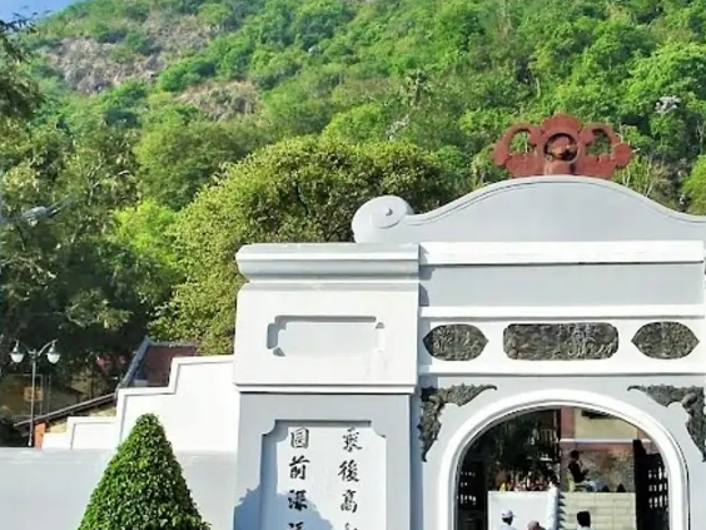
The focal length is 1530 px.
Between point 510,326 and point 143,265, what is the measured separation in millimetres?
26877

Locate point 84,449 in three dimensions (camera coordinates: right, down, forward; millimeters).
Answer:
(-2108, 1452, 12199)

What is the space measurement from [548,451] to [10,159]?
14369 mm

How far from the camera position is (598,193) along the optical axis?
38.7 feet

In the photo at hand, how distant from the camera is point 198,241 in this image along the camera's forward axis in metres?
33.8

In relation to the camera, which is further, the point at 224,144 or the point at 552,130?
the point at 224,144

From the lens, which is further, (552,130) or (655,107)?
(655,107)

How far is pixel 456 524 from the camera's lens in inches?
458

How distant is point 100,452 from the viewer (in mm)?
12124

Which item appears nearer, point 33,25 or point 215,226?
point 33,25

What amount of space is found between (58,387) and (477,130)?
70.5ft

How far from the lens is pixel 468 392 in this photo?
38.0 ft

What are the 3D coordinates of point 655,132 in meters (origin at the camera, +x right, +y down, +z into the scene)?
(12.04, -5.30, 60.31)

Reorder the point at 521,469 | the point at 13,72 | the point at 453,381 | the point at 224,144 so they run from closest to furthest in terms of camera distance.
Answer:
the point at 453,381 < the point at 13,72 < the point at 521,469 < the point at 224,144

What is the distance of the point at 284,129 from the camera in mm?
57419

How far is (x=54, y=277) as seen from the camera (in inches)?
1366

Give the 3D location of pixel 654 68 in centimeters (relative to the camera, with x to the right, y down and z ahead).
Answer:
(1263, -827, 6358)

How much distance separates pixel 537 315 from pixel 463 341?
607 mm

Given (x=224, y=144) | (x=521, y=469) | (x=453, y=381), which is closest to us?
(x=453, y=381)

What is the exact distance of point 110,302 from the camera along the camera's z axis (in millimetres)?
35943

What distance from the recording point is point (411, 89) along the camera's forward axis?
60.2m

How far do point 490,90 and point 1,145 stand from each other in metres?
43.1

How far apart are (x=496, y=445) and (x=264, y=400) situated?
18.7 metres
